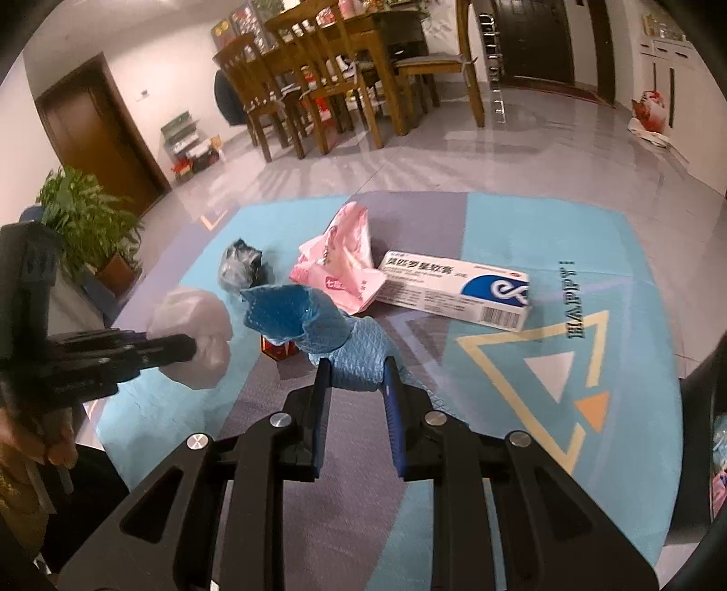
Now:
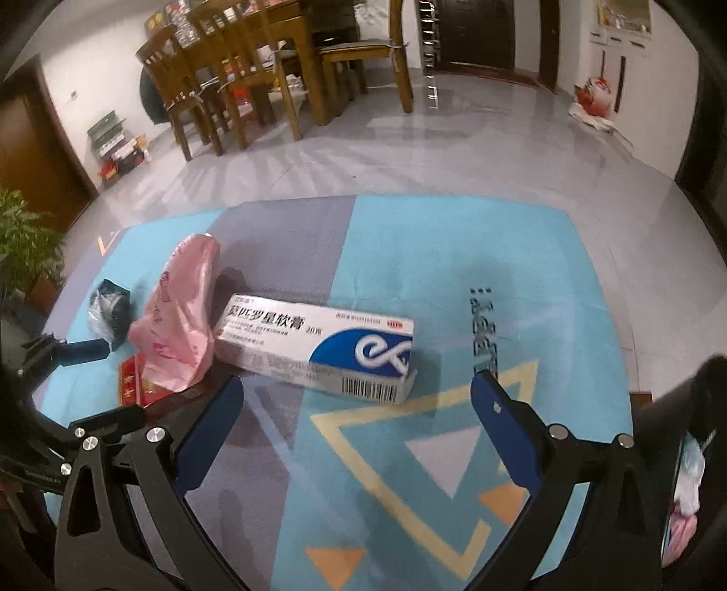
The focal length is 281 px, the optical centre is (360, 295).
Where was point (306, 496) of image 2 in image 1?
[451, 401]
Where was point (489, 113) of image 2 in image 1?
[555, 129]
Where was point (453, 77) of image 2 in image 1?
[517, 91]
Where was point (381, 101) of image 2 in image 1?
[453, 114]
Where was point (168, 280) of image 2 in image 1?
[336, 232]
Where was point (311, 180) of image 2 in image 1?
[397, 185]
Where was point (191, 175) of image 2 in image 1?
[273, 175]
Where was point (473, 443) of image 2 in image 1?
[569, 363]
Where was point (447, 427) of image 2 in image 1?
[551, 349]
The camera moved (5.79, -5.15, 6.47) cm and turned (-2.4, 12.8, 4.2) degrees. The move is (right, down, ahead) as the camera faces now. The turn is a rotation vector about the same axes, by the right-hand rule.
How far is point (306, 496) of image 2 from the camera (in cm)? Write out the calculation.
Same point in image 1: (451, 401)
Lens distortion: too large to triangulate
Depth by eye ≈ 12.9 cm
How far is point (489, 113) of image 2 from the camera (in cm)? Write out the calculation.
Same point in image 1: (555, 129)
Lens distortion: too large to triangulate
Depth by eye ≈ 123.4 cm
